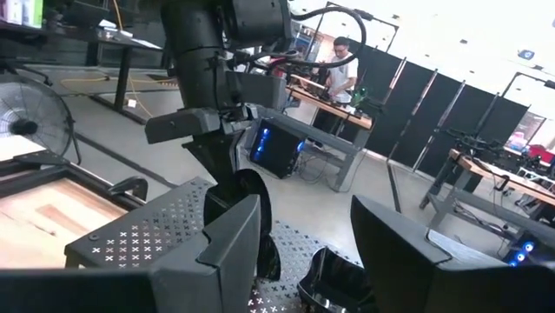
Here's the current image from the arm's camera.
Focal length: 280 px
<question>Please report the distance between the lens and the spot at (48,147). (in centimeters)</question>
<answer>168.1 centimeters or so.</answer>
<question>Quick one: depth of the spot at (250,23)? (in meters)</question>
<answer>I'd estimate 0.291 meters.</answer>
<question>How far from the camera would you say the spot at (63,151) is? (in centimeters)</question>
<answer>178.9 centimeters, roughly.</answer>
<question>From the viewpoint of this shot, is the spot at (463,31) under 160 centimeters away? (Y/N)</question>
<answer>N</answer>
